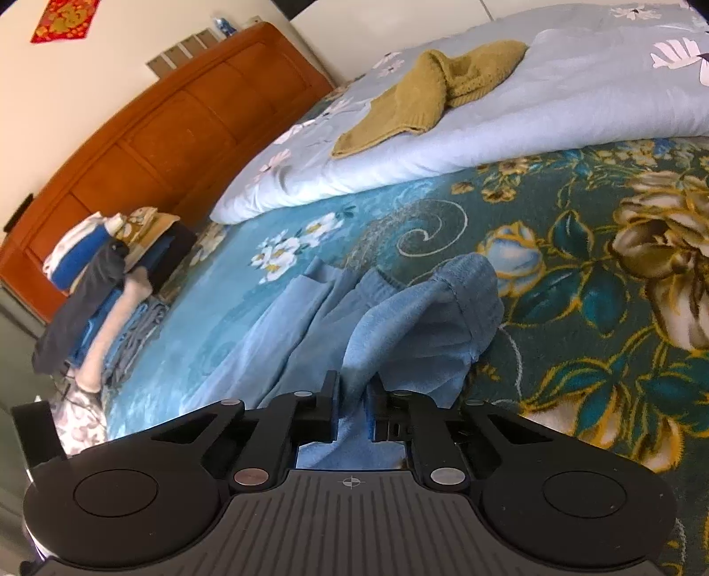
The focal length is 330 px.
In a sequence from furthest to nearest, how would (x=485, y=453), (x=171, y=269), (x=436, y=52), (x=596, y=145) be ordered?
(x=171, y=269) → (x=436, y=52) → (x=596, y=145) → (x=485, y=453)

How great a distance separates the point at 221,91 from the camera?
1.18 m

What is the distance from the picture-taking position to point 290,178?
2.046 ft

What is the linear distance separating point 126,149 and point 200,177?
0.34m

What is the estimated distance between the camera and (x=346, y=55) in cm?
155.6

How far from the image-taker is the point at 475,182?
0.34 meters

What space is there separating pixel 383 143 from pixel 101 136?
1.18 metres

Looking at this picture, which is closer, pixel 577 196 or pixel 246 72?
pixel 577 196

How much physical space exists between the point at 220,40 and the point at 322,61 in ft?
2.21

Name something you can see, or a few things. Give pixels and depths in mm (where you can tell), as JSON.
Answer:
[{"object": "light blue fleece garment", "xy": [412, 328]}, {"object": "floral teal blanket", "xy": [598, 266], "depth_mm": 190}]

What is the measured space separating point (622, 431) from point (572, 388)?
0.04 meters

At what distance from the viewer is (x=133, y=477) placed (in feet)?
0.16

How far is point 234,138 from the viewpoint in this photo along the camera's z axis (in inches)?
49.02

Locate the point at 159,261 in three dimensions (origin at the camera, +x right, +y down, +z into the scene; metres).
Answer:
(-0.590, -0.131, 0.899)

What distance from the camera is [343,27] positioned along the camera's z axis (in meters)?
1.39

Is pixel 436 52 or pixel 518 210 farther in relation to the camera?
pixel 436 52

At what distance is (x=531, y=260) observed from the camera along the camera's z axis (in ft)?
0.77

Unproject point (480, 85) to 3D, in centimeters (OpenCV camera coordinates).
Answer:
(19.0, -32.0, 38.2)
